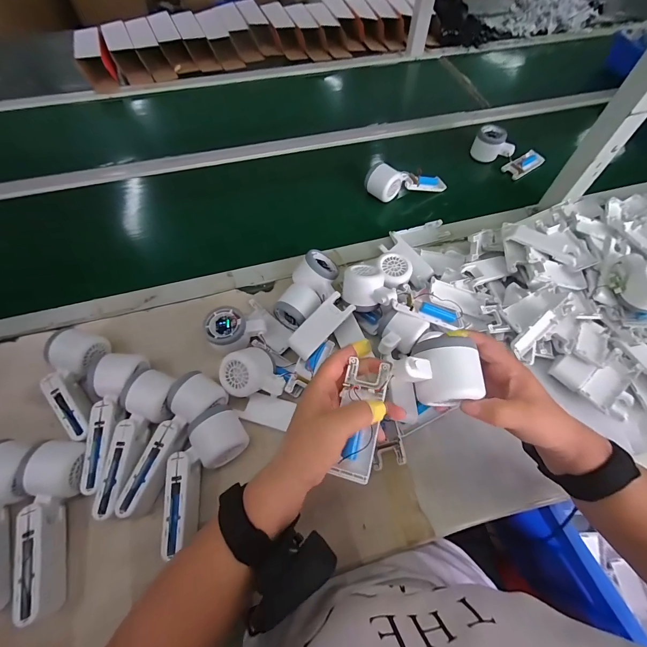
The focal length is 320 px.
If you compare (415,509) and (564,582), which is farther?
(564,582)

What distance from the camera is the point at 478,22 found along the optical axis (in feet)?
3.171

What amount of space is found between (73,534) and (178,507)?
12.8 centimetres

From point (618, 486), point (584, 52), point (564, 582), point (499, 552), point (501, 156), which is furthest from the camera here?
point (584, 52)

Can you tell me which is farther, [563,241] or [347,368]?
[563,241]

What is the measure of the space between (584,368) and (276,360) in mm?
421

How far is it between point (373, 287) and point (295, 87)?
801 mm

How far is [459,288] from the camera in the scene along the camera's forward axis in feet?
1.574

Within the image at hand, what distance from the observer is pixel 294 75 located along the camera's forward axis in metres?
0.898

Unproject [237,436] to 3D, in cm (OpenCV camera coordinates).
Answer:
(-10.3, 13.5, 38.5)

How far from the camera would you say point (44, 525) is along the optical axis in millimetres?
334

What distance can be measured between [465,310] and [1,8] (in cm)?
252.4

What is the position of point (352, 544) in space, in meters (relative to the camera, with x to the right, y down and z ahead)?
(0.032, 0.250, 0.364)

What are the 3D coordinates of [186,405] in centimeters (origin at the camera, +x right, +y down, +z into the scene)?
(-16.6, 10.0, 39.1)

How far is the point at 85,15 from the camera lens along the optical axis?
172.6 cm

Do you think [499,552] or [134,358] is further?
[499,552]

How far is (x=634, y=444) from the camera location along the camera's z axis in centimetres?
40.9

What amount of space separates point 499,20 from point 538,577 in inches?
56.84

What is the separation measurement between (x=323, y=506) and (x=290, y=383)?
0.148m

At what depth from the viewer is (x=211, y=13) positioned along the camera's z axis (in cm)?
85.2

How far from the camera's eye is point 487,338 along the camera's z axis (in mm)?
298

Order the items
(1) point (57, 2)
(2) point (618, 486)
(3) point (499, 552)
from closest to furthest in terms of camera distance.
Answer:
(2) point (618, 486) < (3) point (499, 552) < (1) point (57, 2)

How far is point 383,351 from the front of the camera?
1.429 ft
